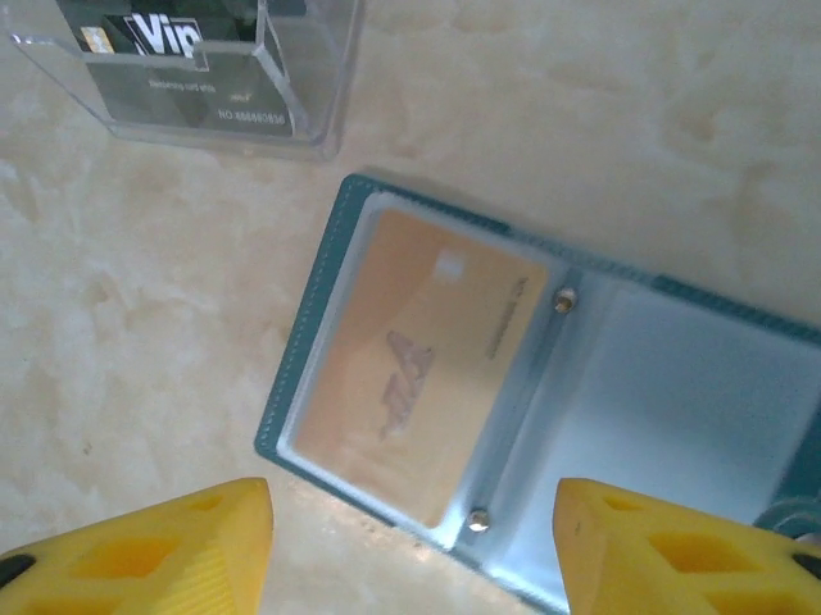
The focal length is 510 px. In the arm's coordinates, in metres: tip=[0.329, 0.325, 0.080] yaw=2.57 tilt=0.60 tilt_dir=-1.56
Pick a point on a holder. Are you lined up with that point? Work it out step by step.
Holder: pixel (552, 385)
Going straight down, the gripper lands at: (481, 440)
Error right in the picture ≈ 0.020 m
Error up in the picture ≈ 0.017 m
Picture right, in the arm's axes = (cos(yaw), sin(yaw)) = (cos(2.57), sin(2.57)) = (-0.841, 0.541)
Picture up, in the arm's axes = (-sin(yaw), cos(yaw)) = (-0.541, -0.841)
Move = error right × picture right + error up × picture up = 0.020 × (-0.841, 0.541) + 0.017 × (-0.541, -0.841) = (-0.026, -0.003) m
Goal = tip + move = (0.329, 0.325) + (-0.026, -0.003) = (0.303, 0.322) m
Length of the move = √((-0.026)² + (-0.003)²) = 0.026 m
Lined up (within 0.02 m)? 0.026 ≥ 0.02, so no
